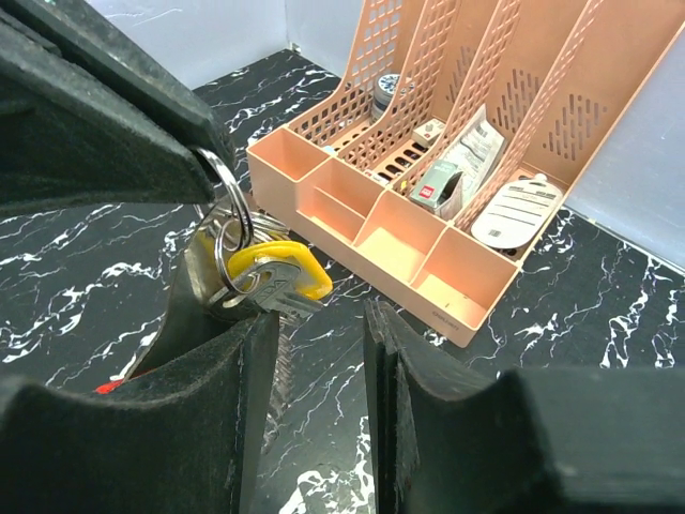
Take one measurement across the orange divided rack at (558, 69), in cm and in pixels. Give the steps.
Physical size ≈ 36.5 cm
Edge pixels: (359, 24), (578, 178)
Apparent size = √((578 - 359)² + (178 - 24)²) = 268 px
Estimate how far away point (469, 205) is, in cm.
46.6
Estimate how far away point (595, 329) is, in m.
0.480
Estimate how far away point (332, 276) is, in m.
0.500
